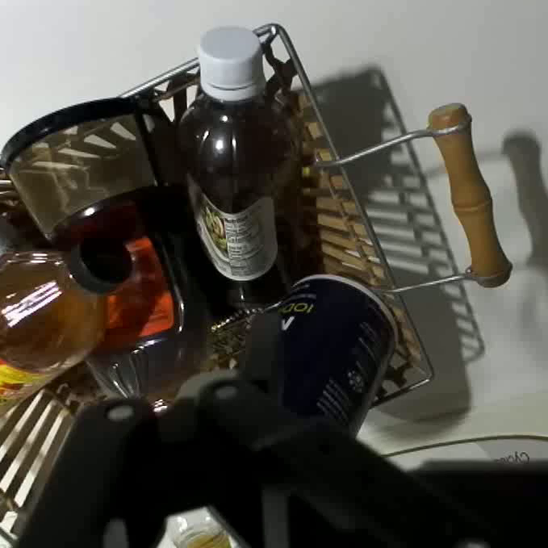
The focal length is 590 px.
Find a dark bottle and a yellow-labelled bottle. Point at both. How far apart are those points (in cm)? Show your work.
Dark bottle: pixel (237, 143), depth: about 29.5 cm
Yellow-labelled bottle: pixel (18, 331), depth: about 30.9 cm
Offset in the image plane: about 15.1 cm
Depth offset = 30.9 - 29.5 = 1.4 cm
Straight-line distance = sqrt(offset in the image plane^2 + depth offset^2) = sqrt(15.1^2 + 1.4^2) = 15.2 cm
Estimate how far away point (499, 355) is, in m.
0.549
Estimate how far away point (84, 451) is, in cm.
9.7
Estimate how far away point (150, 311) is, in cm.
35.9
